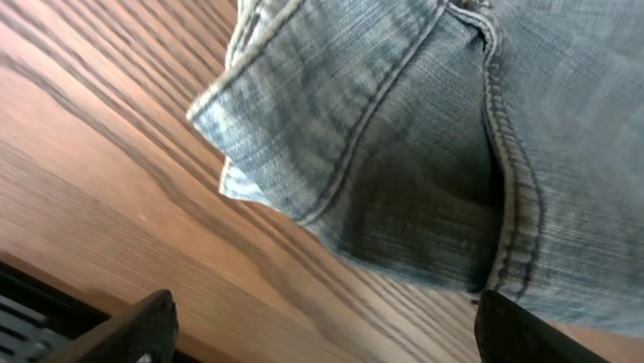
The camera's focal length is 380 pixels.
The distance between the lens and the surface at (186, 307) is 0.26 meters.
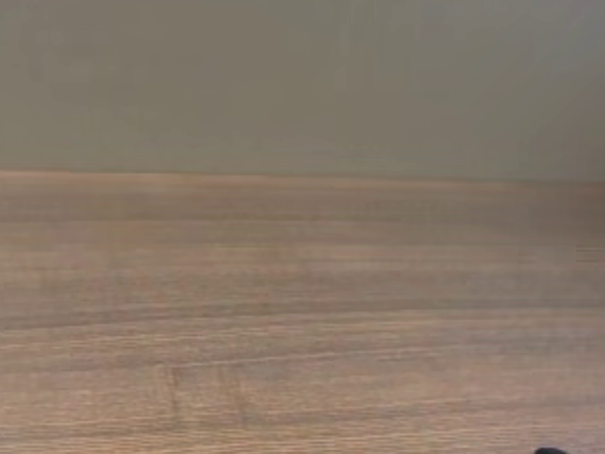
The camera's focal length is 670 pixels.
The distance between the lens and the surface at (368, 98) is 0.65 meters.
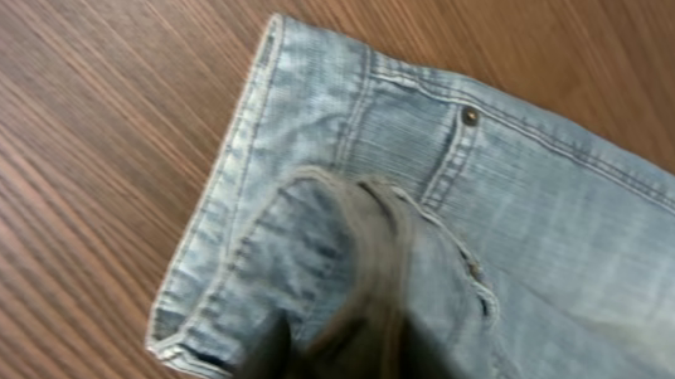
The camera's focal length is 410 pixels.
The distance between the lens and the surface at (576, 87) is 0.21 meters.
